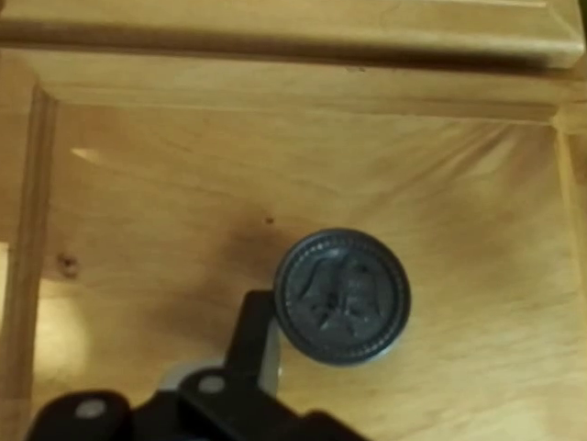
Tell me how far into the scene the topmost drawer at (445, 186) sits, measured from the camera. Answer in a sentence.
In camera coordinates, the topmost drawer at (445, 186) has a depth of 18.0 cm.
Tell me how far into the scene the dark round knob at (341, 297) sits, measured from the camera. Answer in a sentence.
In camera coordinates, the dark round knob at (341, 297) has a depth of 14.9 cm.
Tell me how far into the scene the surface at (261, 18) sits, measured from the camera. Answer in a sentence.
In camera coordinates, the surface at (261, 18) has a depth of 19.8 cm.
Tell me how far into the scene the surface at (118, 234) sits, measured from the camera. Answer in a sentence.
In camera coordinates, the surface at (118, 234) has a depth of 16.8 cm.
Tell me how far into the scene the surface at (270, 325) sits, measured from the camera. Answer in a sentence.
In camera coordinates, the surface at (270, 325) has a depth of 14.0 cm.
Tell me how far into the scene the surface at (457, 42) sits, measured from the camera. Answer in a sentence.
In camera coordinates, the surface at (457, 42) has a depth of 20.3 cm.
